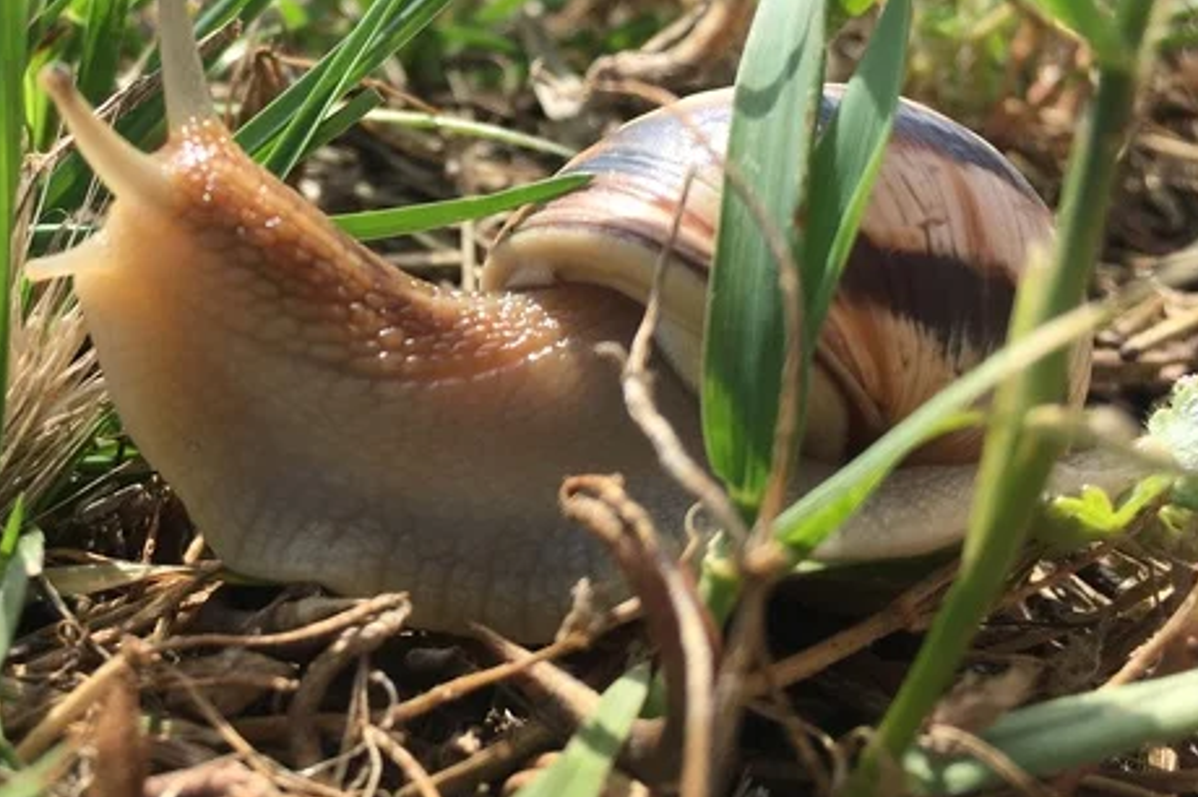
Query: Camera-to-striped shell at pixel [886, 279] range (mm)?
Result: The striped shell at pixel [886, 279] sits 154 mm from the camera.
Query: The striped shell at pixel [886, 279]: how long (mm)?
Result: The span of the striped shell at pixel [886, 279] along its longest direction is 35 mm.
